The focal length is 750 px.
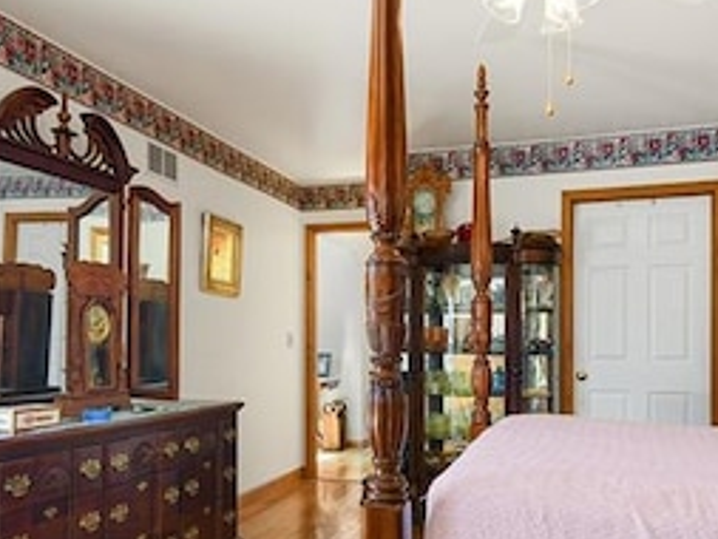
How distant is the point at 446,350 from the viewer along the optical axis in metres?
4.94

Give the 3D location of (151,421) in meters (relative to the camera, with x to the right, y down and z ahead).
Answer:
(-0.82, 0.61, 2.86)

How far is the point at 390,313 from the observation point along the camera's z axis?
1.45 m

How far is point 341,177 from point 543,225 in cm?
148

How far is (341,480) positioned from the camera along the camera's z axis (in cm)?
554

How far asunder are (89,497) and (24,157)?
4.21ft

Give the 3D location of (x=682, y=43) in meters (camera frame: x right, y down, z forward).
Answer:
(1.34, -0.91, 3.32)

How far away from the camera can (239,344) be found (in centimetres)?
463

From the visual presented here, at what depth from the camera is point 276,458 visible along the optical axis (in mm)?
5047

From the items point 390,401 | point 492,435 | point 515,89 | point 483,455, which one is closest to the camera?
point 390,401

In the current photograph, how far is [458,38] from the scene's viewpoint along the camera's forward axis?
10.6 ft

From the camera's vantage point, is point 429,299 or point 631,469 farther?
point 429,299

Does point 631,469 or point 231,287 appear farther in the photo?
point 231,287

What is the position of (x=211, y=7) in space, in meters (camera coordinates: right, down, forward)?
(-0.55, -0.94, 2.88)

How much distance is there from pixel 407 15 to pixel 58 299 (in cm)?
173

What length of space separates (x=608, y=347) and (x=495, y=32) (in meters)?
2.34

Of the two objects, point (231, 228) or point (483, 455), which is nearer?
point (483, 455)

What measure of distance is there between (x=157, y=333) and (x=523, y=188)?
2.56 m

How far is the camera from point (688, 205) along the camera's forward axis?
4.66 metres

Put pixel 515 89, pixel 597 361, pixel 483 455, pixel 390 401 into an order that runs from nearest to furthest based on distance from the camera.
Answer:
pixel 390 401
pixel 483 455
pixel 515 89
pixel 597 361

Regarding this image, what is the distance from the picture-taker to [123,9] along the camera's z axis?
2893 millimetres

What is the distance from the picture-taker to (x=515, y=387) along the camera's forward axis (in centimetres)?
464

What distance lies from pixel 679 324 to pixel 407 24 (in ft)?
8.65
